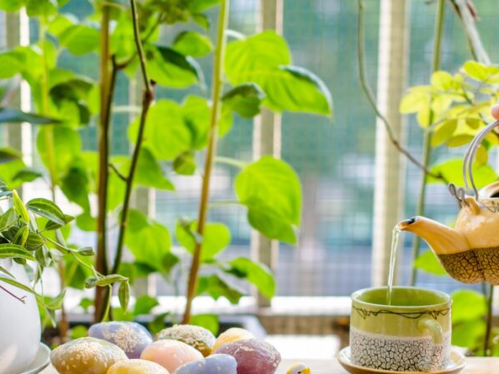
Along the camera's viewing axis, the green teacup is 98.8 cm out.
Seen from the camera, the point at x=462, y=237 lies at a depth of 99.1 cm.
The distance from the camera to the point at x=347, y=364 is 102.6 cm.
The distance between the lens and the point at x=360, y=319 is 100.9 cm.
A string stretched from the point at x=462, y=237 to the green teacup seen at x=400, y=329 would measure 9.5 cm.
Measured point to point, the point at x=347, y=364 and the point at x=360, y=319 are 4.4 cm apart.
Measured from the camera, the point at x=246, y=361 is 95.8 cm away.
